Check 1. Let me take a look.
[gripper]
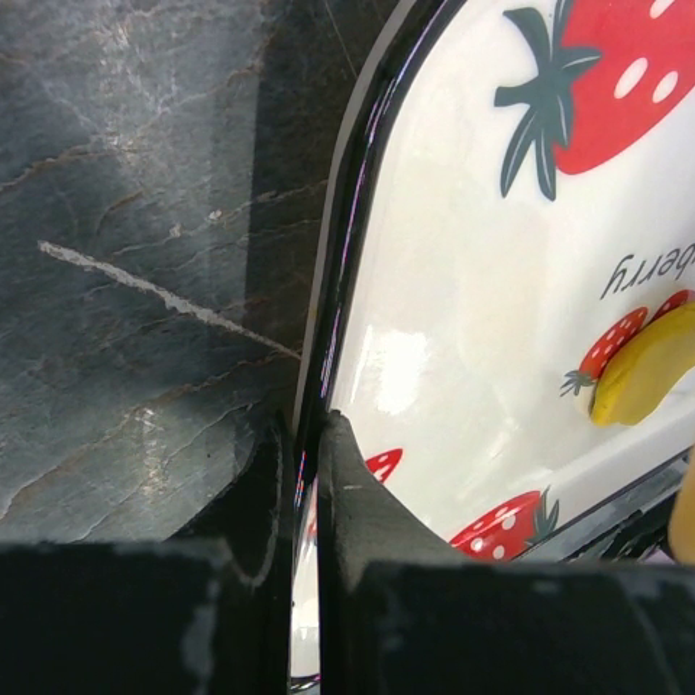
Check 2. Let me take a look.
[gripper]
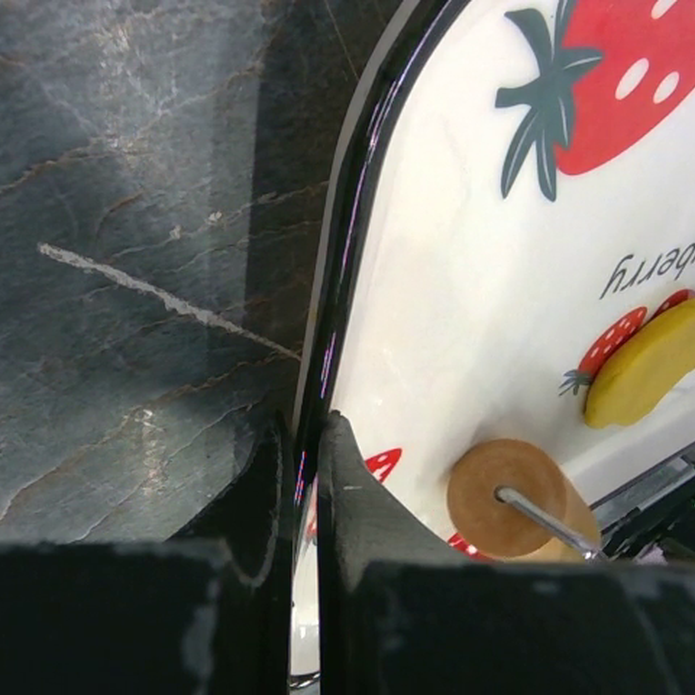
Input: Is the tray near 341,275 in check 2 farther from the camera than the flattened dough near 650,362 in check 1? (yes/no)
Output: no
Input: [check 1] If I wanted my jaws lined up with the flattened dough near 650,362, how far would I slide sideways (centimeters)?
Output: 13.7 cm to the right
